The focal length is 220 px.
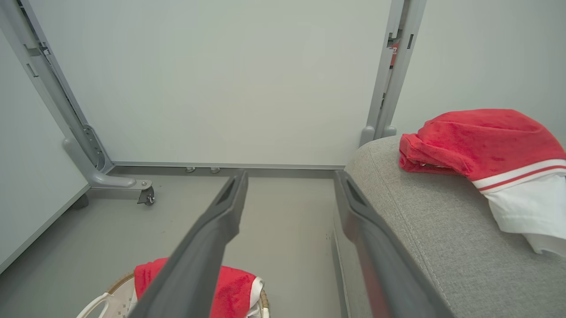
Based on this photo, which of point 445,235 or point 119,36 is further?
point 119,36

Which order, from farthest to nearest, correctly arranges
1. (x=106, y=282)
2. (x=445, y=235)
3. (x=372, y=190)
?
(x=106, y=282) > (x=372, y=190) > (x=445, y=235)

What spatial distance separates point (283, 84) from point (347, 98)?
0.604 feet

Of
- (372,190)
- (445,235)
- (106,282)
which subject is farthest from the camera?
(106,282)

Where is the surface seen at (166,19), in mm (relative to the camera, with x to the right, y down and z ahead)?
(-281, -337, 511)

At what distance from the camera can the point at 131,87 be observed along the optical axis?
61.1 cm

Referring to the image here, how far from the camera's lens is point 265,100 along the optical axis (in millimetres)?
621

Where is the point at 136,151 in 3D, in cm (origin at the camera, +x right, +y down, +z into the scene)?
(-50.7, -2.2, 74.2)

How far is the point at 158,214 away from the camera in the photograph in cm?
70.5

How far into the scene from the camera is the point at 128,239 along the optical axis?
0.628 metres

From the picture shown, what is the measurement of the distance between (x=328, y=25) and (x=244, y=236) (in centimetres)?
60.7

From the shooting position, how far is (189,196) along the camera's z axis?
0.773m

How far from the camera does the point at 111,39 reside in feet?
1.769

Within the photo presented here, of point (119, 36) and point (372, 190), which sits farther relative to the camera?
point (119, 36)

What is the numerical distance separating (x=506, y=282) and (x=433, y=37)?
52.5 cm

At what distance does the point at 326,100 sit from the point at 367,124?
0.148m

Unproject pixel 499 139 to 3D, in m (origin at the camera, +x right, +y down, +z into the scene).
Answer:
(0.253, -0.021, 0.244)

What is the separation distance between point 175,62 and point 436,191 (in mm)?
641

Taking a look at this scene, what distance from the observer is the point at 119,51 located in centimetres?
55.6

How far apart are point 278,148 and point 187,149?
0.306m

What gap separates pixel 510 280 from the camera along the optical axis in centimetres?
19.4

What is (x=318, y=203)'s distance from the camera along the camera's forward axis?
73.8cm

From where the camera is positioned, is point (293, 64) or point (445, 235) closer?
point (445, 235)
